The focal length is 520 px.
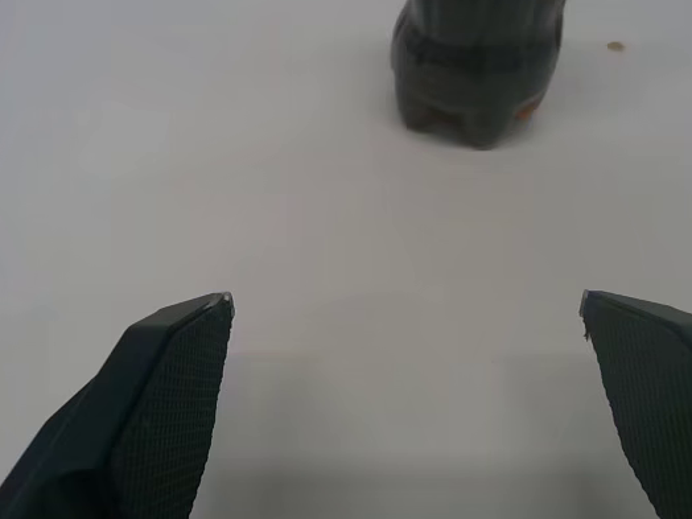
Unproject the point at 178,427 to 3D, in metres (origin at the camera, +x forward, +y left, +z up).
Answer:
(0.075, 0.024, -0.024)

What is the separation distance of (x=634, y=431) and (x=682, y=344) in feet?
0.062

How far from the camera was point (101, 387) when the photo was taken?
0.217 feet

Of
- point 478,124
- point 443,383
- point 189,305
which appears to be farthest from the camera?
point 478,124

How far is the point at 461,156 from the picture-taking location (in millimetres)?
187

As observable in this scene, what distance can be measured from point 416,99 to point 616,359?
119mm

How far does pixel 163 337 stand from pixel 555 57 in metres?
0.157

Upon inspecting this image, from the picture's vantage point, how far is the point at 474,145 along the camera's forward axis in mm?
190

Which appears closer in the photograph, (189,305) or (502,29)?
(189,305)

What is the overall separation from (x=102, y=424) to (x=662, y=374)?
77mm

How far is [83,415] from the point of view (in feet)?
0.206

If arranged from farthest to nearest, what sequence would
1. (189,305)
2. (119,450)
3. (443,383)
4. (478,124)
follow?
1. (478,124)
2. (443,383)
3. (189,305)
4. (119,450)

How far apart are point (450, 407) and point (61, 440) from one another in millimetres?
86

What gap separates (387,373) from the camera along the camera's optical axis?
13.0cm

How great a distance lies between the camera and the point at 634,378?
8.2cm

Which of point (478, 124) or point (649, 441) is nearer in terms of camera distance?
point (649, 441)

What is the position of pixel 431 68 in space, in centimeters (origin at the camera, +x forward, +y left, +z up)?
(16.6, -2.8, 6.2)

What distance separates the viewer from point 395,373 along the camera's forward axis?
0.428ft

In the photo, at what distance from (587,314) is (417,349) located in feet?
0.155

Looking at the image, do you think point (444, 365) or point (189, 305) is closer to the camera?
point (189, 305)

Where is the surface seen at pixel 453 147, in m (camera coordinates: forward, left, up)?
(0.191, -0.040, 0.041)

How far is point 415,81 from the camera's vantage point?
0.173 metres

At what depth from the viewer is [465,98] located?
0.554ft
